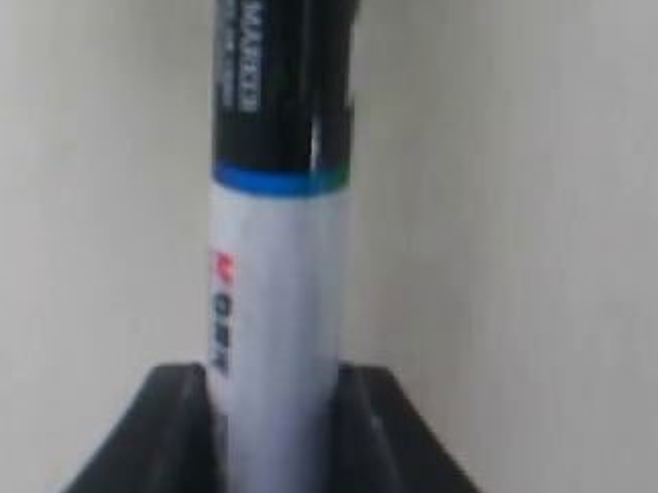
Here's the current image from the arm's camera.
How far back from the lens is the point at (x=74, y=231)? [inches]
It's 6.2 inches away.
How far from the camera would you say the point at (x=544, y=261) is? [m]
I'd estimate 0.130 metres.
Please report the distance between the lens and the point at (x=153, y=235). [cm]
15.3 centimetres.
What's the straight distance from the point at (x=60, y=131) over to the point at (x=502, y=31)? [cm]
Best guess: 7.1 centimetres.
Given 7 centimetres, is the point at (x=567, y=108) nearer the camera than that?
Nope
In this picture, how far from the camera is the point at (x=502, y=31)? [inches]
Around 5.0 inches.
